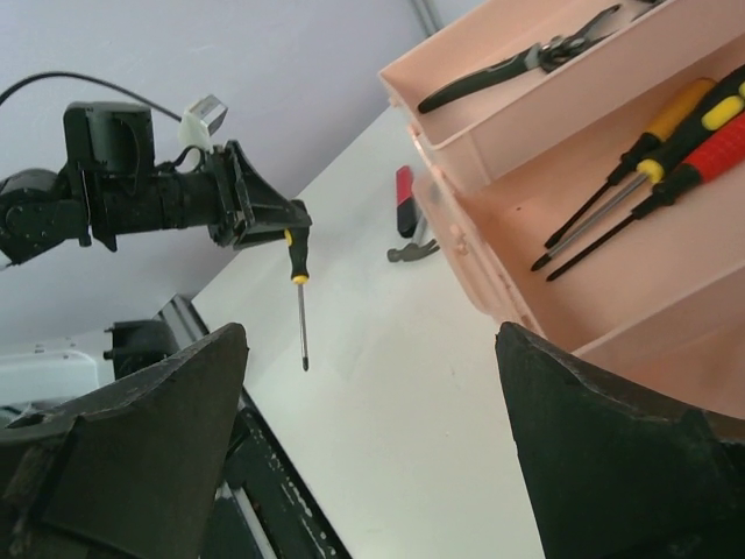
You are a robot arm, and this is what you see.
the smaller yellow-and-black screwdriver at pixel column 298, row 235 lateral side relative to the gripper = left
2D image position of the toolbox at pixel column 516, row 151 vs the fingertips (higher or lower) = higher
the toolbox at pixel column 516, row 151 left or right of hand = right
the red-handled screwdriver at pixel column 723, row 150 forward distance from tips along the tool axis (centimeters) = 15.1
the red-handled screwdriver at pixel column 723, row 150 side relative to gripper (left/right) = right
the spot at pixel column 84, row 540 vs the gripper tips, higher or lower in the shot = lower
